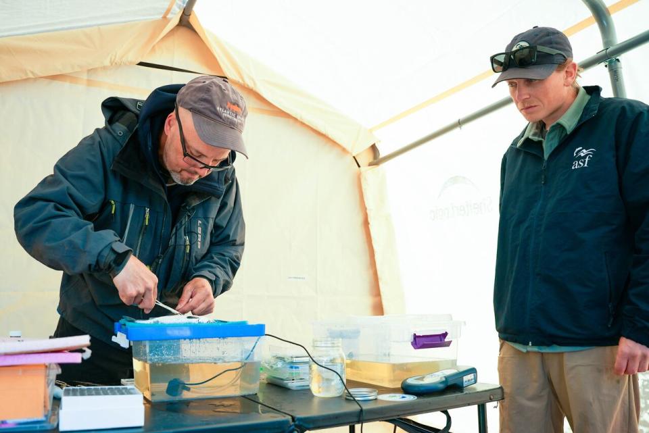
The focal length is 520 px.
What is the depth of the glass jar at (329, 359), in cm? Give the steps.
Opposite edges: (327, 337), (327, 397)
Actual size ~ 14.8 cm
Size in the image = 397 - 337 = 60 px
Distance = focal length * actual size / size in the image = 520 * 14.8 / 60 = 128.3 cm
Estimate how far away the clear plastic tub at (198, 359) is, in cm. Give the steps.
Opposite edges: (115, 339), (265, 328)
Actual size ~ 32.7 cm
Size in the image = sqrt((265 - 115)**2 + (339 - 328)**2) = 150 px
Distance = focal length * actual size / size in the image = 520 * 32.7 / 150 = 113.4 cm
